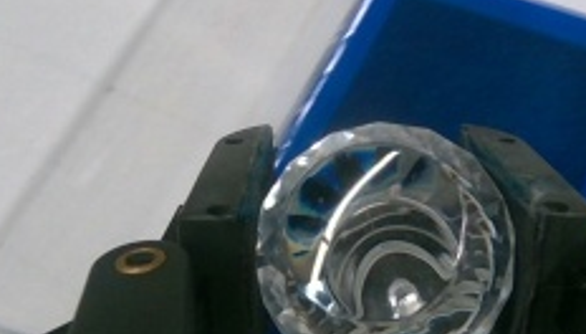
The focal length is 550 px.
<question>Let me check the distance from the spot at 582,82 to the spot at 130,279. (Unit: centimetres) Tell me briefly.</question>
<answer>The estimated distance from the spot at 130,279 to the spot at 582,82 is 12.2 centimetres.</answer>
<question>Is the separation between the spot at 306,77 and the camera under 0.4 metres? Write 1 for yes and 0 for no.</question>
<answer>1</answer>
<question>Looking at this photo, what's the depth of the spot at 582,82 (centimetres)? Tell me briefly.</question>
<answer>From where the picture was taken, the spot at 582,82 is about 13.8 centimetres away.</answer>
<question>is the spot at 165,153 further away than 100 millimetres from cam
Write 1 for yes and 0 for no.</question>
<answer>1</answer>
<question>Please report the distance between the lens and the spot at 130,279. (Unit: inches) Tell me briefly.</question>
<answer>The distance from the camera to the spot at 130,279 is 2.9 inches.</answer>
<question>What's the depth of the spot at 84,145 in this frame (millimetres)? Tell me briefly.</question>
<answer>In camera coordinates, the spot at 84,145 has a depth of 184 millimetres.</answer>
